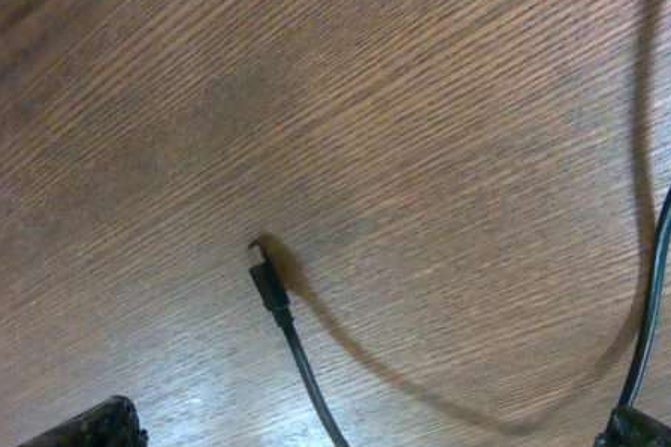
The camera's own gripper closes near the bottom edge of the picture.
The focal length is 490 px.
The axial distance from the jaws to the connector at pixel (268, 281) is 8.6 cm.
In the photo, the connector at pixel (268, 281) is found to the left of the gripper.
